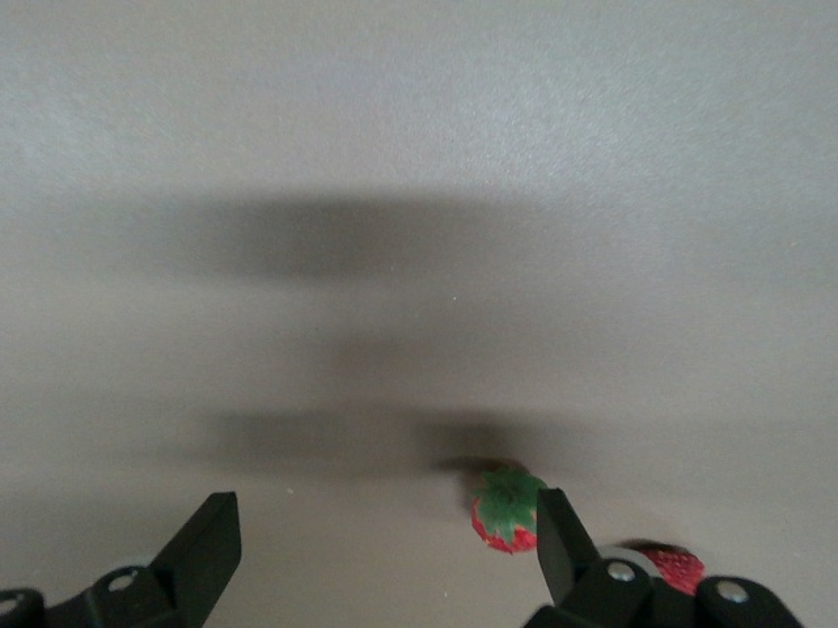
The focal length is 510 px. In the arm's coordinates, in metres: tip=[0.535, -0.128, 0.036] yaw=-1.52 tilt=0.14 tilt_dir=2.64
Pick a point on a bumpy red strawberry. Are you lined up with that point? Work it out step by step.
Bumpy red strawberry: pixel (504, 500)
Where the gripper would land: (402, 434)
Offset right in the picture ≈ 0.041 m
Offset up in the picture ≈ -0.019 m
Picture right, in the arm's axes = (cos(yaw), sin(yaw)) = (cos(-1.52), sin(-1.52)) = (0.051, -0.999)
Picture up, in the arm's axes = (-sin(yaw), cos(yaw)) = (0.999, 0.051)
Move = offset right × picture right + offset up × picture up = 0.041 × (0.051, -0.999) + (-0.019) × (0.999, 0.051) = (-0.017, -0.042) m
Goal = tip + move = (0.535, -0.128) + (-0.017, -0.042) = (0.518, -0.170) m
Length of the move = √((-0.017)² + (-0.042)²) = 0.045 m
Lined up (within 0.02 m)? 0.045 ≥ 0.02, so no
